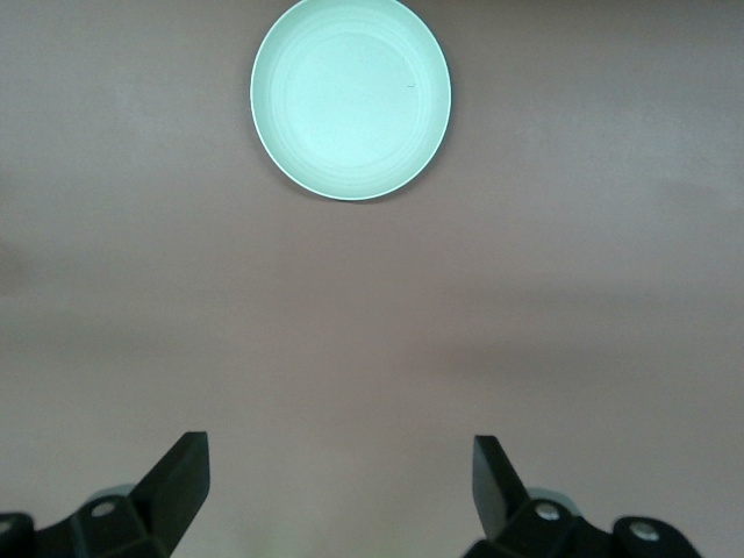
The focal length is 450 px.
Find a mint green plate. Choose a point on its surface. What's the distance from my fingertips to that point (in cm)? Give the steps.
Where the fingertips would meet: at (345, 444), depth ≈ 16.4 cm
Mint green plate: at (352, 93), depth ≈ 52.2 cm
Ahead = object depth − fingertip depth = 52.2 − 16.4 = 35.8 cm
Right of the fingertips ≈ -1.5 cm
Down from the fingertips ≈ -27.8 cm
Straight-line distance = √(ahead² + right² + down²) = √(35.8² + (-1.5)² + (-27.8)²) = 45.4 cm
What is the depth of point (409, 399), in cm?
60.7
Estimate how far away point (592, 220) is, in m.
0.561
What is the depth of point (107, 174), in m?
0.540
